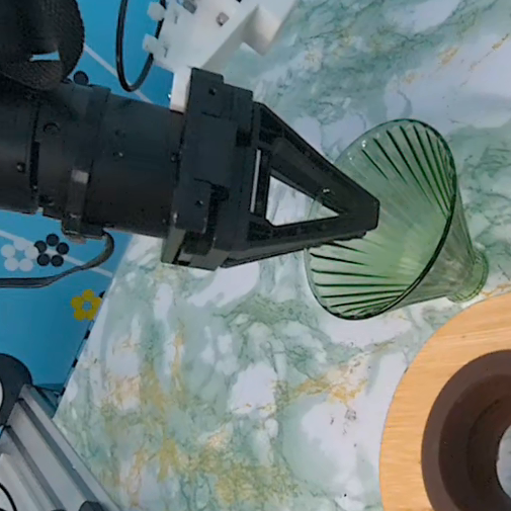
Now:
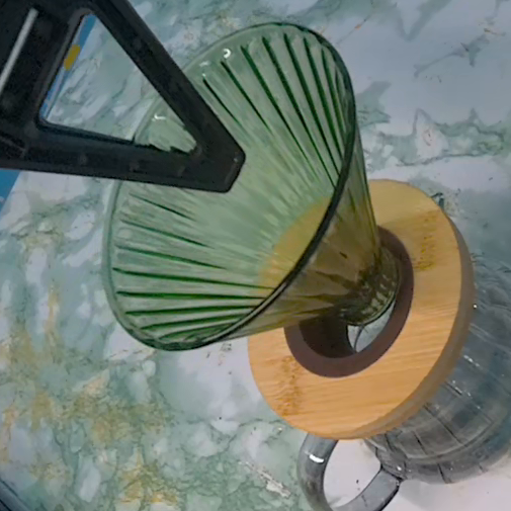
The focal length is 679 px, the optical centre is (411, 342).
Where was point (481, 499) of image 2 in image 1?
out of view
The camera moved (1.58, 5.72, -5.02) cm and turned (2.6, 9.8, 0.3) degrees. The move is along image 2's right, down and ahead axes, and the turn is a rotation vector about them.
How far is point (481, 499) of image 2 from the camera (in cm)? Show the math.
Match in image 1: out of view, so can't triangulate
Depth ≈ 33.0 cm
